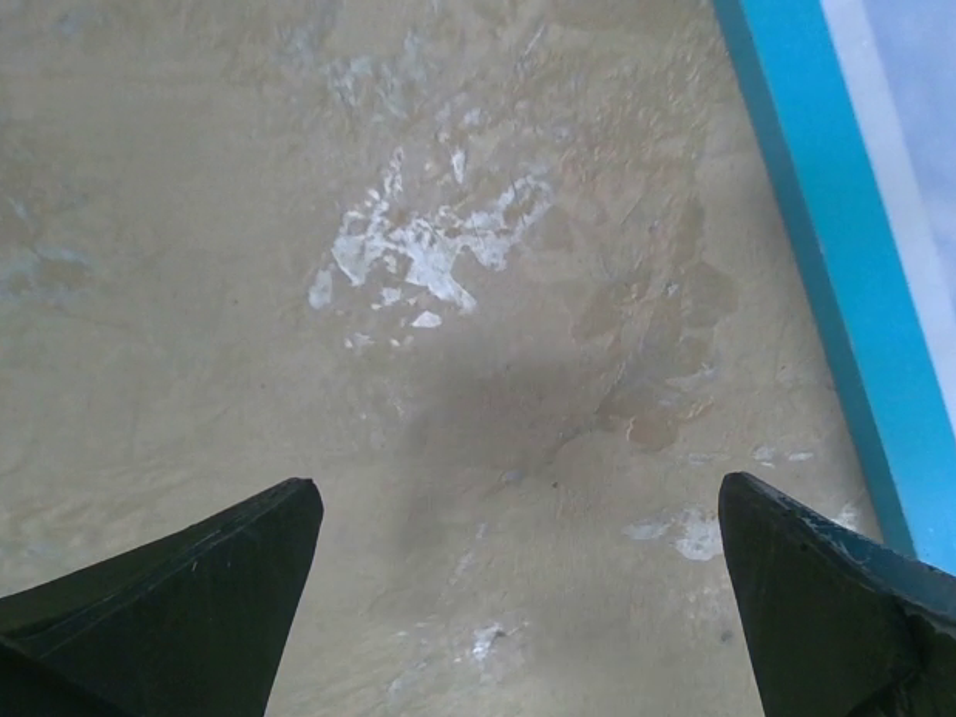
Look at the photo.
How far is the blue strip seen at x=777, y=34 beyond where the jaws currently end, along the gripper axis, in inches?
4.0in
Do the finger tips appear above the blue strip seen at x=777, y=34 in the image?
No
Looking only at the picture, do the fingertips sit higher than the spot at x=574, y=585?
Yes
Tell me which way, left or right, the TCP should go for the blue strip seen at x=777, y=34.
Right
